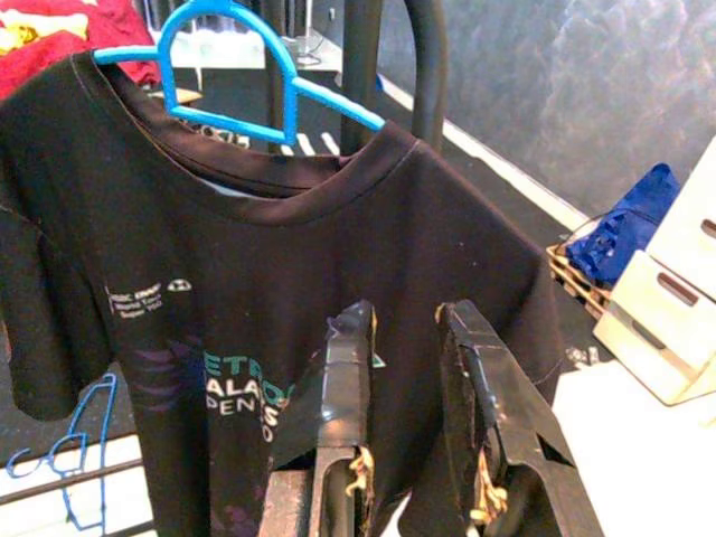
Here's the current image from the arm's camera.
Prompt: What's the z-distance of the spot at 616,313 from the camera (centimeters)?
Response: ~106.1 cm

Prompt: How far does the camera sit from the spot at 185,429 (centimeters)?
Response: ~42.0 cm

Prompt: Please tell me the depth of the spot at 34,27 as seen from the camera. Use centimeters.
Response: ~103.2 cm

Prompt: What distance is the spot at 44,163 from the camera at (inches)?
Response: ~11.1 in

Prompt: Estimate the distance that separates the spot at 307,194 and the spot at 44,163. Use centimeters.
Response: ~17.6 cm

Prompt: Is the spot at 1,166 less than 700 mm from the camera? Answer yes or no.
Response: yes

